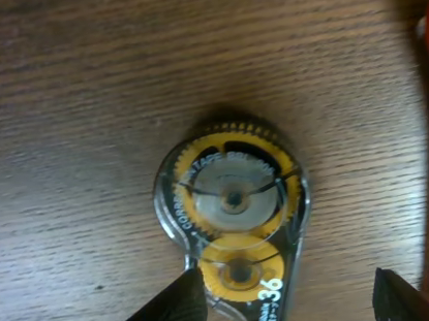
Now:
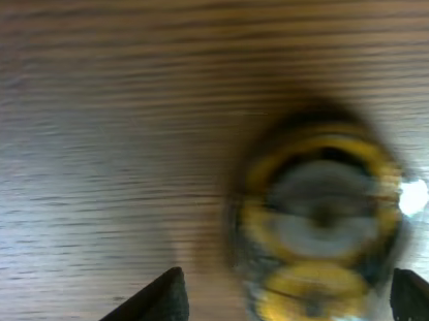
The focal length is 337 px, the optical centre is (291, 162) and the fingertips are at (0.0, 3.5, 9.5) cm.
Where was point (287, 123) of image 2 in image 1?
[199, 126]
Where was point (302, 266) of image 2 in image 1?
[226, 238]
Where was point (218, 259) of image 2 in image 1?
[168, 243]
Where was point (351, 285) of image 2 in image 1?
[270, 251]
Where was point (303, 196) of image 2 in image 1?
[218, 181]
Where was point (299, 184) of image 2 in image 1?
[213, 171]
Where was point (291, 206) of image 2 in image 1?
[209, 189]
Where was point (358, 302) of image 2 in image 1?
[278, 267]
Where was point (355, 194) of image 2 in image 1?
[258, 175]
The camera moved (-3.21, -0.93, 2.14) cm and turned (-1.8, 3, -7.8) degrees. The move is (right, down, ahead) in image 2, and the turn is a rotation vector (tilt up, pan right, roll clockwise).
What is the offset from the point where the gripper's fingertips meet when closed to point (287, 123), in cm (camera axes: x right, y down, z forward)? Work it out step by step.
Match in image 1: (199, 126)
Lens distortion: small
With the camera's turn undone = (199, 126) rotated by (1.8, -3, 7.8) degrees = (186, 101)
Parallax in x = 186 - 287 = -101 px
Pixels from centre = 186 - 291 = -105 px
Depth = (focal length * move right - pixels from centre * move ahead) / parallax = (337 * (-3.21) - (-105) * 2.14) / (-101) = (-1081.77 - (-224.7)) / (-101) = -857.07 / (-101) = 8.5 cm
Right of the camera = (x - centre x) * depth / focal length = (287 - 291) * 8.5 / 337 = -0.1 cm
Down from the camera = (y - centre y) * depth / focal length = (123 - 162) * 8.5 / 337 = -1.0 cm
From the fingertips = (right, down, depth) - fingertips = (-0.1, -1.0, 8.5) - (0.0, 3.5, 9.5) = (-0.1, -4.5, -1.0) cm
Between the fingers? no
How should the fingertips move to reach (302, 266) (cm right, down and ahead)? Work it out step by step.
Match in image 1: (226, 238)
Lens distortion: small
With the camera's turn undone = (226, 238) rotated by (1.8, -3, 7.8) degrees = (199, 217)
Parallax in x = 199 - 302 = -103 px
Pixels from centre = 199 - 291 = -92 px
Depth = (focal length * move right - pixels from centre * move ahead) / parallax = (337 * (-3.21) - (-92) * 2.14) / (-103) = (-1081.77 - (-196.88)) / (-103) = -884.89 / (-103) = 8.6 cm
Right of the camera = (x - centre x) * depth / focal length = (302 - 291) * 8.6 / 337 = 0.3 cm
Down from the camera = (y - centre y) * depth / focal length = (266 - 162) * 8.6 / 337 = 2.7 cm
From the fingertips = (right, down, depth) - fingertips = (0.3, 2.7, 8.6) - (0.0, 3.5, 9.5) = (0.3, -0.8, -0.9) cm
Between the fingers? maybe
